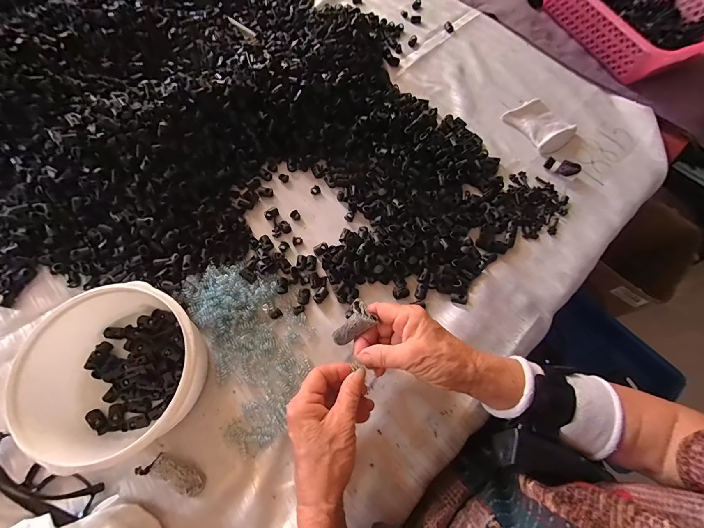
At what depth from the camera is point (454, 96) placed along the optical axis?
0.529 meters

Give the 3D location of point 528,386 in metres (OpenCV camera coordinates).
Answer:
(0.155, 0.108, 0.281)

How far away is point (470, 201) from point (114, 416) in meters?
0.499

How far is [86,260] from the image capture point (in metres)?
0.398

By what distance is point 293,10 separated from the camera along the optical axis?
58.1cm

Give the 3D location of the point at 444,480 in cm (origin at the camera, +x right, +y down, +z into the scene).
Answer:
(10.2, 23.9, 35.4)

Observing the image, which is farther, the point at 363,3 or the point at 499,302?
the point at 363,3

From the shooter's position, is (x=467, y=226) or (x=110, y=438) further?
(x=467, y=226)

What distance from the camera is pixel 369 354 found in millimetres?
315

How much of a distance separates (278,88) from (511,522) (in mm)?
559

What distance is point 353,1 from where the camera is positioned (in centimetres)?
61.4

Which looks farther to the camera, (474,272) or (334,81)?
(334,81)

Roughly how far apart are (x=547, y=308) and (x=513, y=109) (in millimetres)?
322

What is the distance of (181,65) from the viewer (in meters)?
0.513

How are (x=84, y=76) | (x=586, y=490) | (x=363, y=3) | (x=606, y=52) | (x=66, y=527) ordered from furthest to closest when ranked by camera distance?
(x=363, y=3) → (x=606, y=52) → (x=84, y=76) → (x=66, y=527) → (x=586, y=490)

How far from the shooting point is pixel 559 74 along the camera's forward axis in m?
0.530

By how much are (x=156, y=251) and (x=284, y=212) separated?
167mm

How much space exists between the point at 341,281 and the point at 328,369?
0.375 ft

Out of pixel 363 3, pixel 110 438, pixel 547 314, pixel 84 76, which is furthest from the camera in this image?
pixel 363 3

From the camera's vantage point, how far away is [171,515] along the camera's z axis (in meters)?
0.318

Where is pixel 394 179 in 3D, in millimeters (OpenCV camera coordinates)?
(60, -120, 455)

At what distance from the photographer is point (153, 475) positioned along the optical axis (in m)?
0.317

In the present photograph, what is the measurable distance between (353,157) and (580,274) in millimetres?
344
